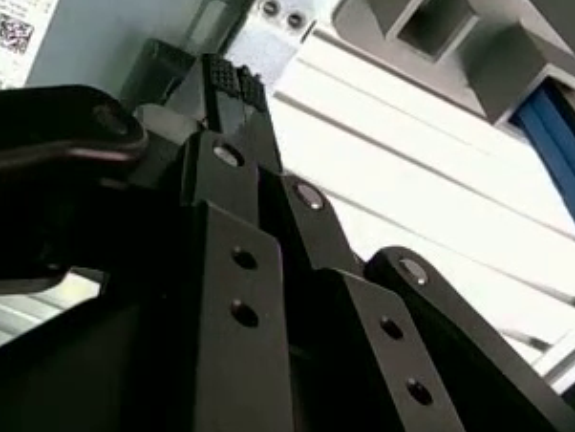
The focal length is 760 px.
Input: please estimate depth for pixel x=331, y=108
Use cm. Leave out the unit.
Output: 40.2
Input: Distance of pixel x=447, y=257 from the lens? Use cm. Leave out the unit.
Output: 47.0
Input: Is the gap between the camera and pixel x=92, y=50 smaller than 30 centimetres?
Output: yes
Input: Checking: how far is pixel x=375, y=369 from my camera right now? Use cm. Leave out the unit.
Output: 8.9
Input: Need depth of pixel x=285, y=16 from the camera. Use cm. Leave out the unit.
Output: 18.6
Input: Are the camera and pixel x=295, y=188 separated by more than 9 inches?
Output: no
